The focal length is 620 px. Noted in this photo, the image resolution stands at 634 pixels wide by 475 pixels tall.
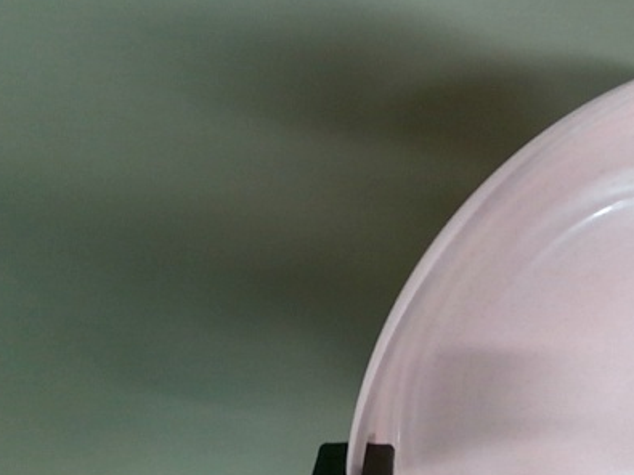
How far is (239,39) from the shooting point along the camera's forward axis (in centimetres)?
24.9

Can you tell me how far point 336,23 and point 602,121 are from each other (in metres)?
0.146

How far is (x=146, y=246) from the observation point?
0.289 metres

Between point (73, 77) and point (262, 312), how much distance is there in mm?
128

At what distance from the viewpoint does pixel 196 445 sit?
1.103 feet

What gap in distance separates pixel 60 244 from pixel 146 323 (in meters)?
0.052

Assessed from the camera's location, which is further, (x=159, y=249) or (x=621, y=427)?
(x=159, y=249)

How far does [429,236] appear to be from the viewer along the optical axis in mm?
280

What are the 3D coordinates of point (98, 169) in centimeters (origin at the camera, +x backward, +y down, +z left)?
(-27.4, -2.9, 9.1)

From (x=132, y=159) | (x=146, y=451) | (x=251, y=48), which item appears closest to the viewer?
(x=251, y=48)

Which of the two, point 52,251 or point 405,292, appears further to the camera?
point 52,251

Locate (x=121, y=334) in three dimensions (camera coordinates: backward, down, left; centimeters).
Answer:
(-30.9, 4.6, 9.2)

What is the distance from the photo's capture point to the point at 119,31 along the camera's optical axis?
251 mm

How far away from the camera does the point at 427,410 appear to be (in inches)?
5.94

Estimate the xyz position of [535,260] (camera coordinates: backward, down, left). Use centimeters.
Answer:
(-13.9, 0.5, -5.1)

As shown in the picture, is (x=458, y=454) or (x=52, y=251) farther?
(x=52, y=251)

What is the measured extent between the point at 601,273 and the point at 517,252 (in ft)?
0.076

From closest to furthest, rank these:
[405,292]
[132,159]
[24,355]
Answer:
[405,292] → [132,159] → [24,355]

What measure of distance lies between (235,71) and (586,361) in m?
0.175

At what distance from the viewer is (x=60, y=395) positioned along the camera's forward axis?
325mm

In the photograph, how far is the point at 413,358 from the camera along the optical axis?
0.145 m

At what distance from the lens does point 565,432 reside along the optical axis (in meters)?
0.157

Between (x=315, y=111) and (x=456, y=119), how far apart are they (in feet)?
0.194
